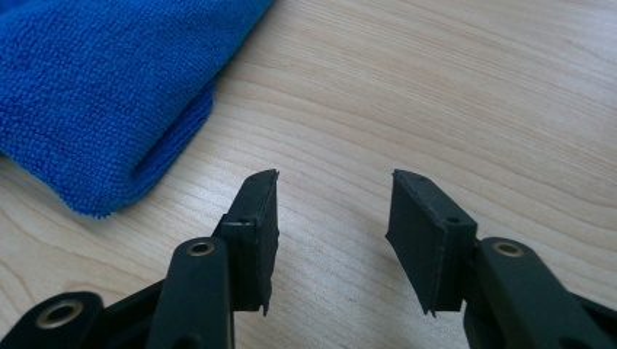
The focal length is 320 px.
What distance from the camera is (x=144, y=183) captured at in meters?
0.128

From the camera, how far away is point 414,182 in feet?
0.295

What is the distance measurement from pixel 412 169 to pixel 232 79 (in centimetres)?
10.1

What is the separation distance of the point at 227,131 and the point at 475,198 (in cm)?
11.1

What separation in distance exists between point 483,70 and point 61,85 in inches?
7.33

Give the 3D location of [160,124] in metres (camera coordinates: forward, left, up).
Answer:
(0.127, 0.059, 0.021)

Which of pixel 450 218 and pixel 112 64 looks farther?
pixel 112 64

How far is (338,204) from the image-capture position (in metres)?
0.129

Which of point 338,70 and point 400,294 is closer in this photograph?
point 400,294

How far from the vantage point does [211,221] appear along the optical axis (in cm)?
12.7

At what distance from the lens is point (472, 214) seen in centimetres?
12.5

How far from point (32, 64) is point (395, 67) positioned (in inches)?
5.99

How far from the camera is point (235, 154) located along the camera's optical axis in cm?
14.2

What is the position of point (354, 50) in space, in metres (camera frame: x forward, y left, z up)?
(0.173, -0.026, 0.069)

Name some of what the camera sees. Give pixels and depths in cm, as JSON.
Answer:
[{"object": "blue cloth", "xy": [93, 87], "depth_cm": 11.3}]

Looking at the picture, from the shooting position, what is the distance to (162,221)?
127mm

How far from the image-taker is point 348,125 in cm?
14.7

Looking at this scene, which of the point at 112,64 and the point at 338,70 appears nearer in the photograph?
the point at 112,64
